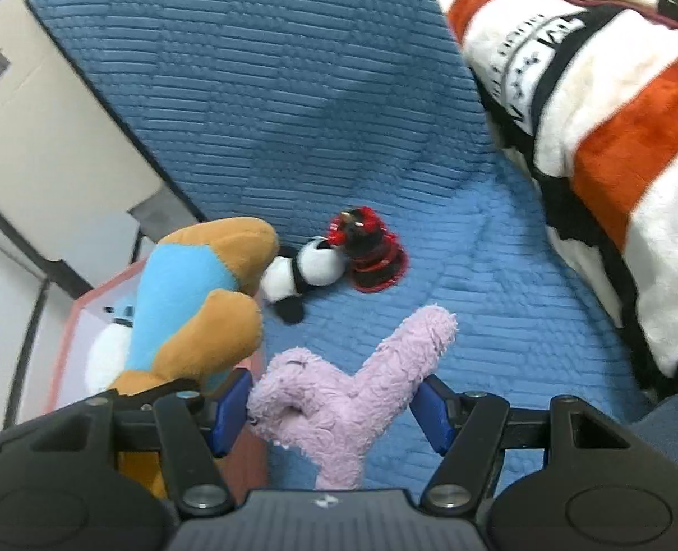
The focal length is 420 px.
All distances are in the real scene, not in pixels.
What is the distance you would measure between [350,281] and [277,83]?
0.23 m

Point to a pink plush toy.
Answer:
[355,385]

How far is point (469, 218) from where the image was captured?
1.471 feet

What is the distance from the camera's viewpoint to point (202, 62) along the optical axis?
0.35 meters

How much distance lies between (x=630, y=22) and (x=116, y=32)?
47.4 centimetres

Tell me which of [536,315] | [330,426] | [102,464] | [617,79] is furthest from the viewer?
[536,315]

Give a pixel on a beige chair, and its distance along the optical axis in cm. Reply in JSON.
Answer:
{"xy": [30, 115], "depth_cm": 38.8}

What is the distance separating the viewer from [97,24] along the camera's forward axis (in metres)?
0.30

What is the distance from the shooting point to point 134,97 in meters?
0.36

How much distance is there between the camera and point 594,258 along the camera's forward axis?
0.30 metres

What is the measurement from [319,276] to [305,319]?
5.4 centimetres

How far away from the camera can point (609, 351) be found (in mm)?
290

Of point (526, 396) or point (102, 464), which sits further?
point (526, 396)

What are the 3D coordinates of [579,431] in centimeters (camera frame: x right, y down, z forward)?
(5.3, 3.4, 7.6)

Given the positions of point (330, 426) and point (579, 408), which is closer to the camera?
point (579, 408)

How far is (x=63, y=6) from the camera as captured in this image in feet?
0.90

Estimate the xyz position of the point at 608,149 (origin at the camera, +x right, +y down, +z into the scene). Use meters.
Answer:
(0.195, -0.092, 0.246)

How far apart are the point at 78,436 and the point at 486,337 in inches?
13.73

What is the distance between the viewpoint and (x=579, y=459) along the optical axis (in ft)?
0.20
